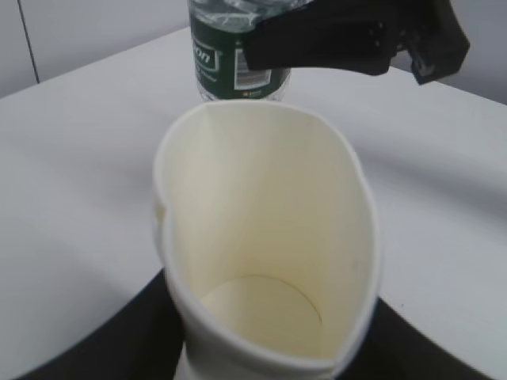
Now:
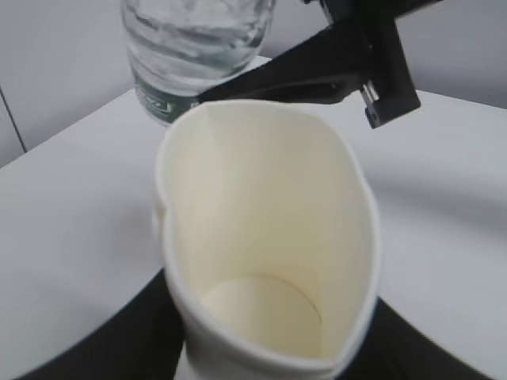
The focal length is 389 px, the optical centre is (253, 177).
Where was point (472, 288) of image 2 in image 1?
[460, 260]
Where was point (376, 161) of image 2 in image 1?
[382, 138]
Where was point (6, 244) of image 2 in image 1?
[9, 160]
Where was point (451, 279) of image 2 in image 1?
[440, 249]
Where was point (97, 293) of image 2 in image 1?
[92, 214]
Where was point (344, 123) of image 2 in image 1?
[355, 101]
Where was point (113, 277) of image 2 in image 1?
[109, 202]
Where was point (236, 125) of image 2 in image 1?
moved
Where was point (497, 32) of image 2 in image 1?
out of view
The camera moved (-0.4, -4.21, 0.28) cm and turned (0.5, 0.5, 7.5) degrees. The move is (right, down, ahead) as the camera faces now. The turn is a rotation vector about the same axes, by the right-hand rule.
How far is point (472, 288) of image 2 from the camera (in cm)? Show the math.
Match in image 1: (460, 260)
Lens distortion: small
Corrected for the turn = (460, 260) rotated by (-0.5, -0.5, -7.5) degrees = (465, 236)
Parallax in y = 236 − 288 = -52 px
Pixels from centre = 236 − 177 = 59 px
Depth = (focal length × move down − pixels from centre × move ahead) ÷ parallax = (389 × (-4.21) − 59 × 0.28) ÷ (-52) = (-1637.69 − 16.52) ÷ (-52) = -1654.21 ÷ (-52) = 31.8 cm
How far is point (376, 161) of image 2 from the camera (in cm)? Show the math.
Match in image 1: (382, 138)
Lens distortion: small
Corrected for the turn = (382, 138) rotated by (-0.5, -0.5, -7.5) degrees = (372, 125)
Parallax in y = 125 − 161 = -36 px
Pixels from centre = 125 − 177 = -52 px
Depth = (focal length × move down − pixels from centre × move ahead) ÷ parallax = (389 × (-4.21) − (-52) × 0.28) ÷ (-36) = (-1637.69 − (-14.56)) ÷ (-36) = -1623.13 ÷ (-36) = 45.1 cm
